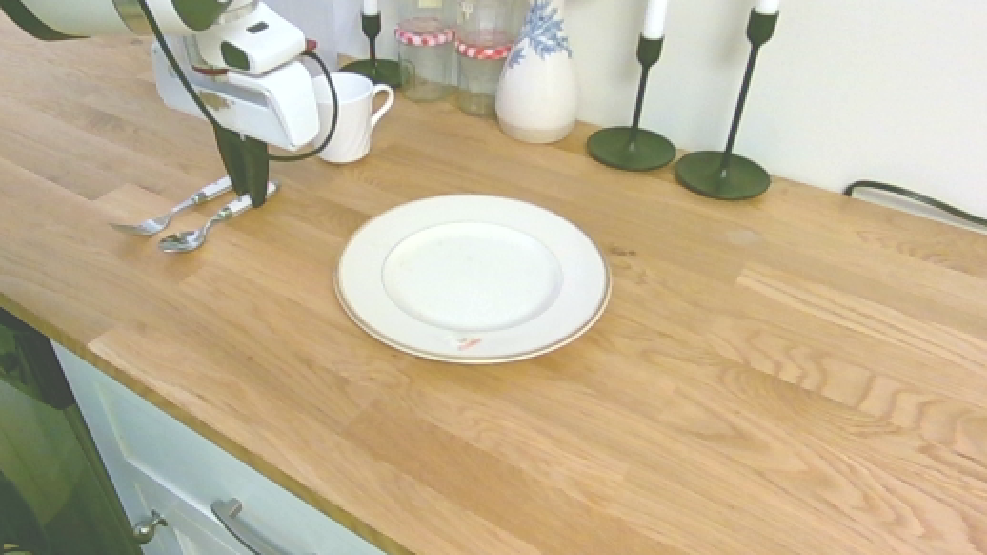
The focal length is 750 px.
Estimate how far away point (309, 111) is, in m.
0.70
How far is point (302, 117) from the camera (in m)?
0.69
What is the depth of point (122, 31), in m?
0.58
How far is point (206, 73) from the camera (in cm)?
69.6
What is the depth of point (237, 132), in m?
0.75
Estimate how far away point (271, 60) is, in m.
0.65
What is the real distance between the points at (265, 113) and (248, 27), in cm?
7.6
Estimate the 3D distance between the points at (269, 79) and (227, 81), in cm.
6.8
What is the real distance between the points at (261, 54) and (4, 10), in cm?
19.4
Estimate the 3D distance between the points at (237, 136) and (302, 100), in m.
0.11
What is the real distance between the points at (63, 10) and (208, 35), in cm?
12.2
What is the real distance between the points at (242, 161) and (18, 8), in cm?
25.4
